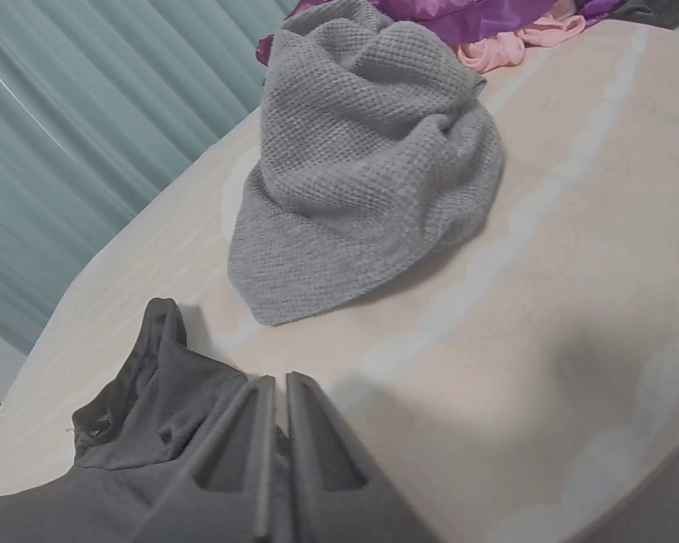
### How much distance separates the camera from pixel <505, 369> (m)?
0.092

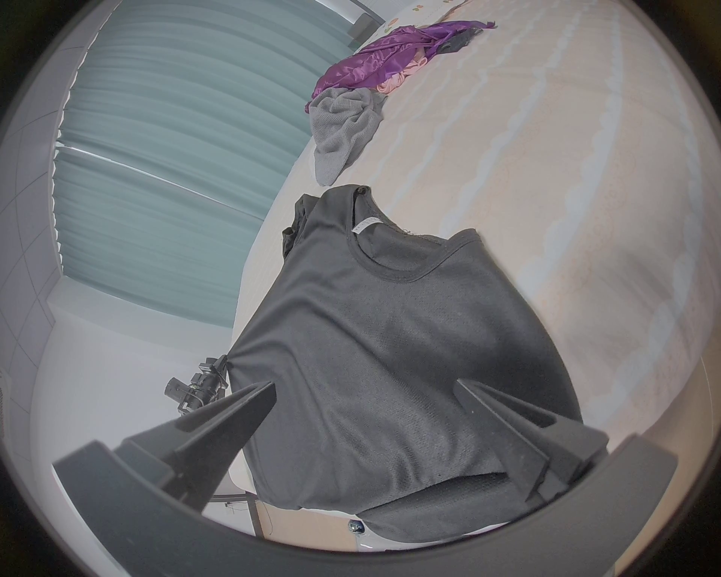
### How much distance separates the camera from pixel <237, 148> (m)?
1.076

